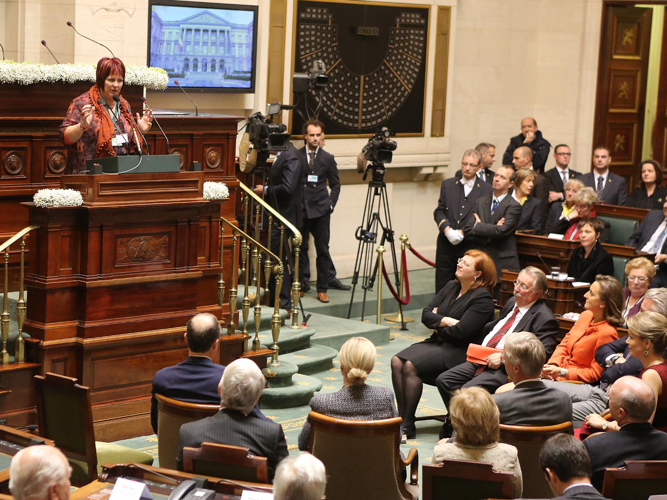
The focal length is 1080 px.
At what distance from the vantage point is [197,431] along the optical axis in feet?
13.7

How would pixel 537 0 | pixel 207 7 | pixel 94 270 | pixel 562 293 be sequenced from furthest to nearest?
pixel 537 0 > pixel 207 7 > pixel 562 293 > pixel 94 270

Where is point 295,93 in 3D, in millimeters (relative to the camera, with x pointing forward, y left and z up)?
(10441, 364, 1515)

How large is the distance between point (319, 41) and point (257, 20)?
85 centimetres

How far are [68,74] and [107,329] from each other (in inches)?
70.5

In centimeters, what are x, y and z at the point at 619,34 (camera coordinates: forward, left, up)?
(1284, -336, 254)

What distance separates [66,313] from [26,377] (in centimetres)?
42

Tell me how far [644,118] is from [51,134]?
332 inches

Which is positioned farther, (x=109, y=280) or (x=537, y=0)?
(x=537, y=0)

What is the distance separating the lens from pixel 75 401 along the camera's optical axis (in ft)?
14.9

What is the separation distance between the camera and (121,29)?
9.08m

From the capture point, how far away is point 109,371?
626 centimetres

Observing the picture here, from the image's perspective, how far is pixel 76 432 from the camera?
4580 millimetres

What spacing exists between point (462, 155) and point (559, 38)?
1.90 m

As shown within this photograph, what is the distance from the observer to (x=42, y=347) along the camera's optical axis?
6006 mm

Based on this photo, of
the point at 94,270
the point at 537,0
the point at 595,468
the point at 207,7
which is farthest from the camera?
the point at 537,0

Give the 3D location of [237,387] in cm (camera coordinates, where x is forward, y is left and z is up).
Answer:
(415, 37, -53)

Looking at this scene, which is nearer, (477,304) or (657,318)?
(657,318)

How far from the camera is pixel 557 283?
7.97 metres

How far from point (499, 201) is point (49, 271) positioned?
433cm

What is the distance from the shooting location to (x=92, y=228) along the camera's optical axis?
239 inches

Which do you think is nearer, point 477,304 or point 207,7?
point 477,304

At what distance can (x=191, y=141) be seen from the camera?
7.76 metres
